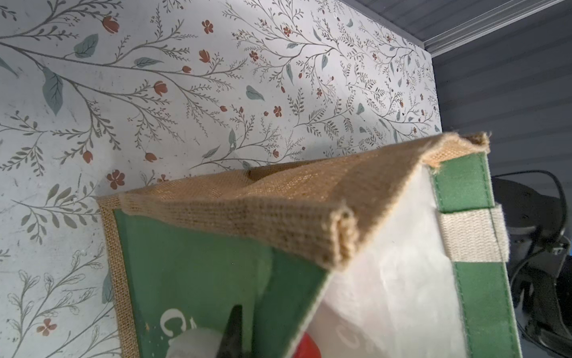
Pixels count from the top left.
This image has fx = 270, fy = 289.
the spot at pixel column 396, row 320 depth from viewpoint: 241 mm.
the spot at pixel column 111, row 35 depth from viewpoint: 254 mm.
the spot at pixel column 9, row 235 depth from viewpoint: 191 mm.
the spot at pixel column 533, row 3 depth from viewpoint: 672 mm.
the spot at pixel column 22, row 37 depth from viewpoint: 203 mm.
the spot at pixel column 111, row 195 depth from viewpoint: 242 mm.
